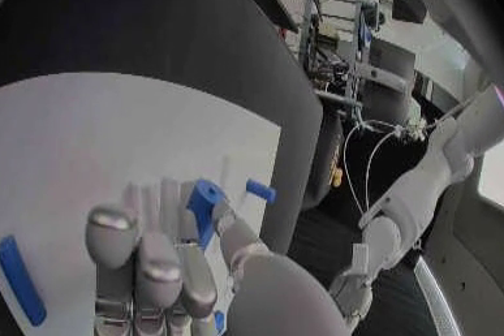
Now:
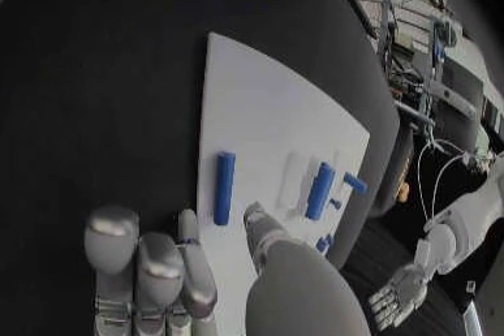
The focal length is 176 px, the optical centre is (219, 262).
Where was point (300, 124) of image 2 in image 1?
[132, 149]
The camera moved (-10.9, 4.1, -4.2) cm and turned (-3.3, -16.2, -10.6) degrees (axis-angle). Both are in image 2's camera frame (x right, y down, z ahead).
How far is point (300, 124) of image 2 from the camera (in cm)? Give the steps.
In image 1: (132, 149)
Lens distortion: too large to triangulate
Depth by eye ~ 16.2 cm
